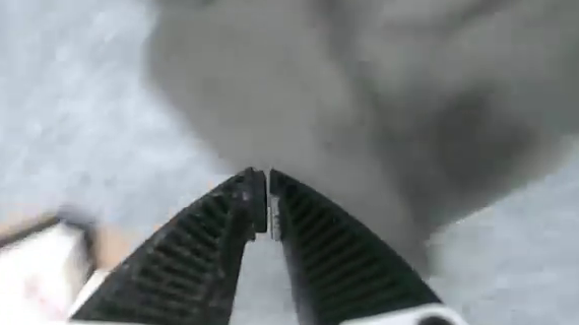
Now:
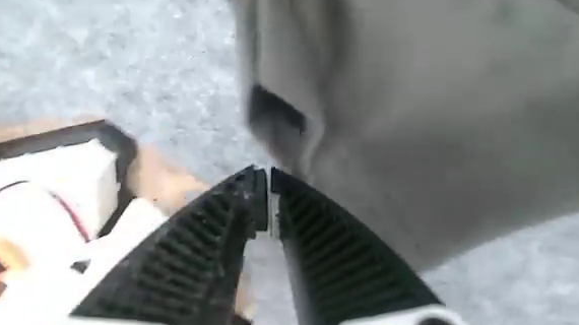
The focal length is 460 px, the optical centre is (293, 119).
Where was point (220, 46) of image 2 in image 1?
[151, 121]
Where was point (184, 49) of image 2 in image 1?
[121, 128]
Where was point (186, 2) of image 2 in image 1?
[114, 90]
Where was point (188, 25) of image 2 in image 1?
[120, 109]
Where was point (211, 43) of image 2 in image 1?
[143, 119]
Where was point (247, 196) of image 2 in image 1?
on the gripper
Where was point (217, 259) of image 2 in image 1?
on the gripper
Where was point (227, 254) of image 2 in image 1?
on the gripper
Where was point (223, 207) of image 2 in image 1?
on the gripper
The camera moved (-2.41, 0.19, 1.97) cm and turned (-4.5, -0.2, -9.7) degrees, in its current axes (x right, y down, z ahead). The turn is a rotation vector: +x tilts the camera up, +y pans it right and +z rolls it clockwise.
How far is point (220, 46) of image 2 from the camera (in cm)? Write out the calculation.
Match in image 1: (151, 121)
Lens distortion: small
With the camera's turn undone = (151, 121) rotated by (4.5, 0.2, 9.7) degrees = (157, 61)
Disparity in x = 157 - 220 = -63 px
Pixels from centre = 157 - 293 = -136 px
Depth = (focal length * move right - pixels from centre * move ahead) / disparity = (460 * (-2.41) - (-136) * 1.97) / (-63) = (-1108.6 - (-267.92)) / (-63) = -840.68 / (-63) = 13.3 cm
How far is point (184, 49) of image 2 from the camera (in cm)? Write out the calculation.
Match in image 1: (121, 128)
Lens distortion: small
With the camera's turn undone = (121, 128) rotated by (4.5, 0.2, 9.7) degrees = (126, 63)
Disparity in x = 126 - 184 = -58 px
Pixels from centre = 126 - 293 = -167 px
Depth = (focal length * move right - pixels from centre * move ahead) / disparity = (460 * (-2.41) - (-167) * 1.97) / (-58) = (-1108.6 - (-328.99)) / (-58) = -779.61 / (-58) = 13.4 cm
